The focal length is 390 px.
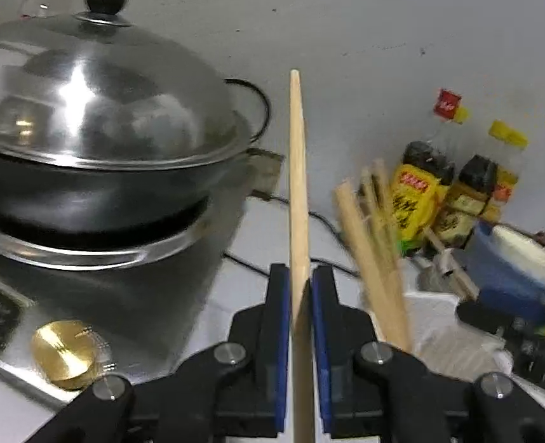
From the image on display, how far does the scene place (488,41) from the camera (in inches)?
19.20

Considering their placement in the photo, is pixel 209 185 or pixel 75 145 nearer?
pixel 75 145

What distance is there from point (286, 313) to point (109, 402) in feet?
0.166

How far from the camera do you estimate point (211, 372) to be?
80 millimetres

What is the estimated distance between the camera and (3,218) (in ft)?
0.791

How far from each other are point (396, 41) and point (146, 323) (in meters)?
0.499

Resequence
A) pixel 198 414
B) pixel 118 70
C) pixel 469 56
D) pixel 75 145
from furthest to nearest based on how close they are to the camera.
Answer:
pixel 469 56 → pixel 118 70 → pixel 75 145 → pixel 198 414

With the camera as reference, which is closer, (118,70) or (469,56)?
(118,70)

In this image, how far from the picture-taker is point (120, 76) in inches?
9.81

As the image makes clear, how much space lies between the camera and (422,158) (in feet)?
1.537

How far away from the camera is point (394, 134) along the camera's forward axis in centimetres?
57.7

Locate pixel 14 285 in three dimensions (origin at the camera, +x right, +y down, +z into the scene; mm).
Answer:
(-183, 51, 232)

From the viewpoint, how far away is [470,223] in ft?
1.761

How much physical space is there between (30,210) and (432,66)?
549 mm

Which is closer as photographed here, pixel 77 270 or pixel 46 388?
pixel 46 388

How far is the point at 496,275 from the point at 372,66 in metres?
0.343

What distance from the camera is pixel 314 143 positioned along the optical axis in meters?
0.597

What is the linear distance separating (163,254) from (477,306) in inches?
9.26

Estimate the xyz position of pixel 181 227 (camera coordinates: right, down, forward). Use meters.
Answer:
(-0.078, 0.006, 0.333)

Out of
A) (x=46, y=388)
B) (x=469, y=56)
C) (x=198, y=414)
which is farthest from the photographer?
(x=469, y=56)

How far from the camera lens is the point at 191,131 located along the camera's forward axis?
0.949ft

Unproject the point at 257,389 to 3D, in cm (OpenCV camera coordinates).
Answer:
(-0.3, 3.5, 7.7)

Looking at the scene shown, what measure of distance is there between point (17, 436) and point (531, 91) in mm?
774
